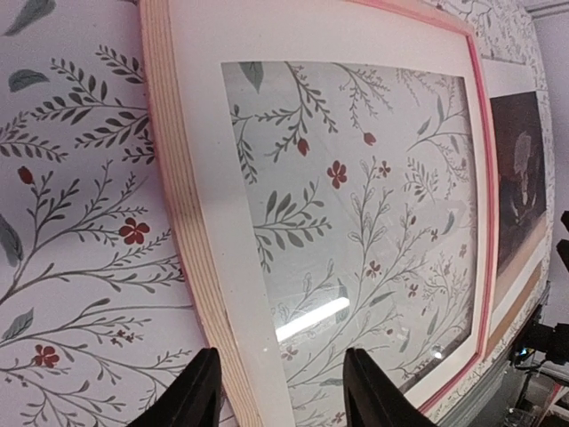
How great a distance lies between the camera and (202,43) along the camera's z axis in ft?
0.475

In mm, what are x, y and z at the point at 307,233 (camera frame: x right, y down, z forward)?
(16, 15, 187)

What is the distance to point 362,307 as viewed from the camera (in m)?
0.218

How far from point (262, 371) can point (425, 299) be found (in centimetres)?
17.1

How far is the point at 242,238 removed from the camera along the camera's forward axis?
0.167 meters

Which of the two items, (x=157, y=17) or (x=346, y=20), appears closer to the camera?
(x=157, y=17)

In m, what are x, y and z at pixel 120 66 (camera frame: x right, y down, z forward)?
(-0.081, -0.072, 0.126)

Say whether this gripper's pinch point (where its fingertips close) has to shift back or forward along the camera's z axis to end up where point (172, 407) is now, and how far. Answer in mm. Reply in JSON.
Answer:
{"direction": "back", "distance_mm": 36}

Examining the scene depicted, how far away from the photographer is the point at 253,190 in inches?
6.61

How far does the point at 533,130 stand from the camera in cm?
40.2

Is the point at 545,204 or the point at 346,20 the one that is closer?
the point at 346,20

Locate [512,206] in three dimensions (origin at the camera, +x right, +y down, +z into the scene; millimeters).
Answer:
(334, -4, 352)

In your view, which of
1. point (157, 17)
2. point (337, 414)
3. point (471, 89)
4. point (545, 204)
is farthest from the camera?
point (545, 204)

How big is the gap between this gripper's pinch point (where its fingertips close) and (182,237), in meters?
0.073

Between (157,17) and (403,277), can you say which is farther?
(403,277)

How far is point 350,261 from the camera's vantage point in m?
0.207

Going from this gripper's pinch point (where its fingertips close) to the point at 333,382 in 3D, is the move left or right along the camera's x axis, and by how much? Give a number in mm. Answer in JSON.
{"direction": "right", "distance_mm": 41}

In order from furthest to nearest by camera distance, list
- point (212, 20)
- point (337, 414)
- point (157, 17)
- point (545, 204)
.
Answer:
point (545, 204)
point (337, 414)
point (212, 20)
point (157, 17)

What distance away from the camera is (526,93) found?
381 millimetres

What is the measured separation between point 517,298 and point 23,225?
25.76 inches

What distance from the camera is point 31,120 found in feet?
0.354

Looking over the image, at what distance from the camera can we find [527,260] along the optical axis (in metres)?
0.423

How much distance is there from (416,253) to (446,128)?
0.405 feet

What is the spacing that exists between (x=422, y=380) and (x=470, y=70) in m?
0.350

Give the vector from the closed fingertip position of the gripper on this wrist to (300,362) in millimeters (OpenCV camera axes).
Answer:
(13, 56, 102)

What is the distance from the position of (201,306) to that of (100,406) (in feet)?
0.320

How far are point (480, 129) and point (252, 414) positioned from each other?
0.341m
